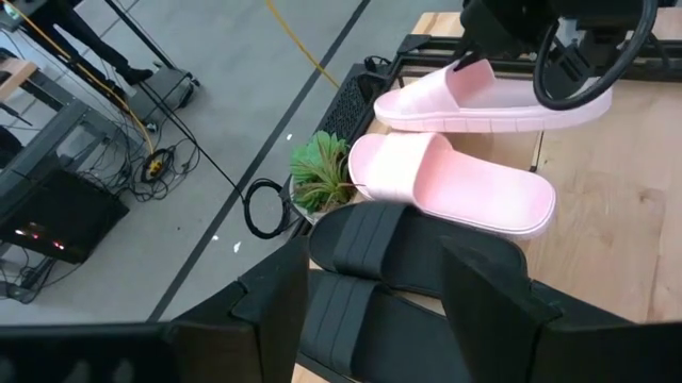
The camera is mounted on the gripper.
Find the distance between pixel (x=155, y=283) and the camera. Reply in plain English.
The camera is separated from pixel (x=155, y=283) by 1.906 meters.
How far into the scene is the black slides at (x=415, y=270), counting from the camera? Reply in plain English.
The image puts the black slides at (x=415, y=270) at a depth of 0.359 meters.
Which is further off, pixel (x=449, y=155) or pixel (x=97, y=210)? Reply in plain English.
Comparing how far pixel (x=449, y=155) and pixel (x=97, y=210) are from the camera, the farther is pixel (x=97, y=210).
